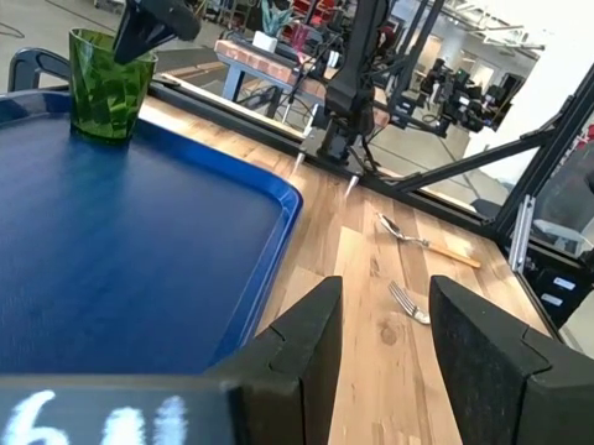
### What is the projected distance from the fingertips to the fork along the approach direction?
(A) 31.2 centimetres
(B) 45.0 centimetres
(C) 65.0 centimetres
A

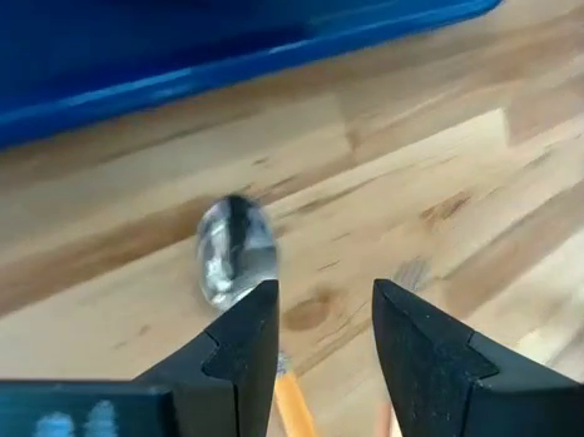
### What is the projected distance from the fingertips to the handle along the approach direction?
(A) 8.3 centimetres
(B) 3.8 centimetres
A

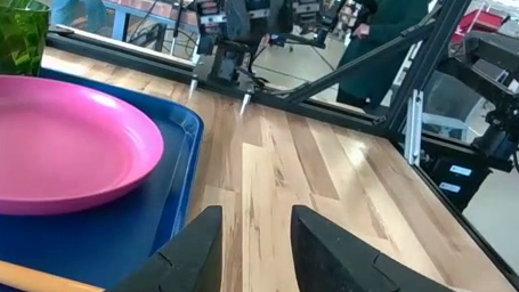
### What is the projected distance from the fingertips to the handle at (40, 283) along the approach direction?
(A) 10.4 centimetres
(B) 18.4 centimetres
A

